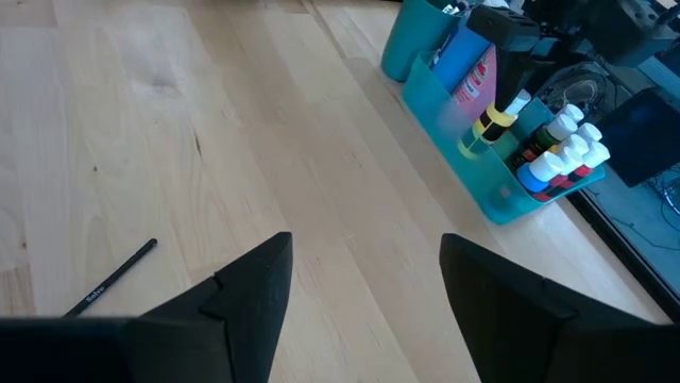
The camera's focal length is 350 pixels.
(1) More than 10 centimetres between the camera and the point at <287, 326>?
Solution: yes
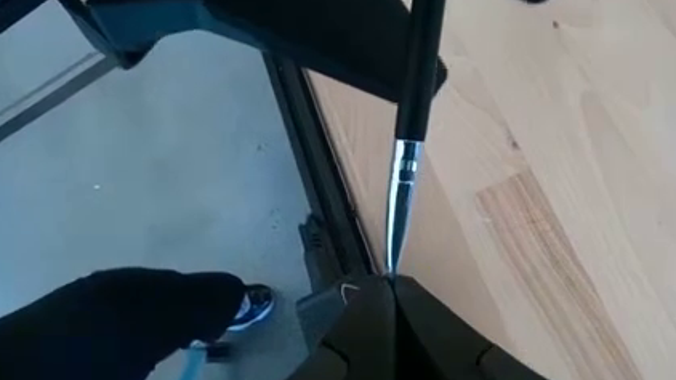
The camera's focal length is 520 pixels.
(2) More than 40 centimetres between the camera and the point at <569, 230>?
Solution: no
